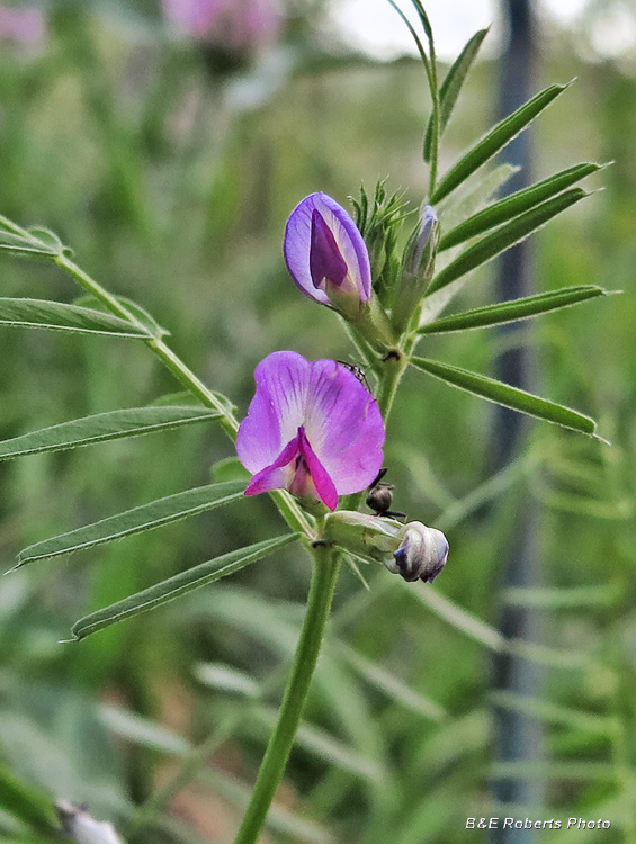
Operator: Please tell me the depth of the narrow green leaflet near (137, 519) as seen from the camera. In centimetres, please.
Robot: About 14.2 cm.
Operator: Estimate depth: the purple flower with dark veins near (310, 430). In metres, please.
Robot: About 0.138 m.
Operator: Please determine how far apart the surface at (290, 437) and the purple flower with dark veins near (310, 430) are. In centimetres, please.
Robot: About 0.3 cm.
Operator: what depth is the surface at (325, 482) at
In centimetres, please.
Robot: About 13.4 cm.
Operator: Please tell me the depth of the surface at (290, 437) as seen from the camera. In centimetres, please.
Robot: About 13.9 cm.
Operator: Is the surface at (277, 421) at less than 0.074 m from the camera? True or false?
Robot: False.
